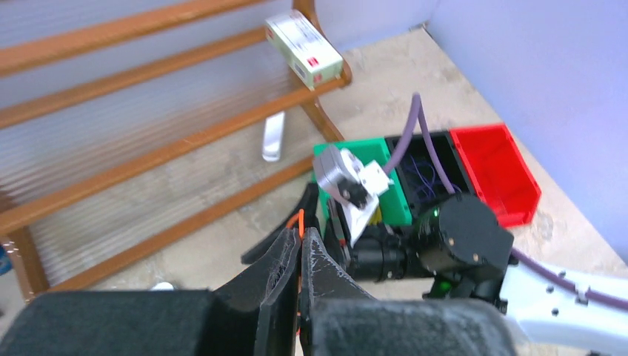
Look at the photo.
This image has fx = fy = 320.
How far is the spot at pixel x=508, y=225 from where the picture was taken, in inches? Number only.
21.4
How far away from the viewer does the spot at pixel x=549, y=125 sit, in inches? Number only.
25.3
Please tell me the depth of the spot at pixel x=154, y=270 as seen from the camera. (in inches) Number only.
18.0
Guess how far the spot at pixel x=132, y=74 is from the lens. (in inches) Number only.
15.8
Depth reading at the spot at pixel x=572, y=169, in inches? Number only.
25.0
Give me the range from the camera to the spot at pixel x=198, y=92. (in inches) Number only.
20.3
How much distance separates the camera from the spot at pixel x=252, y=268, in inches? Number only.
3.7
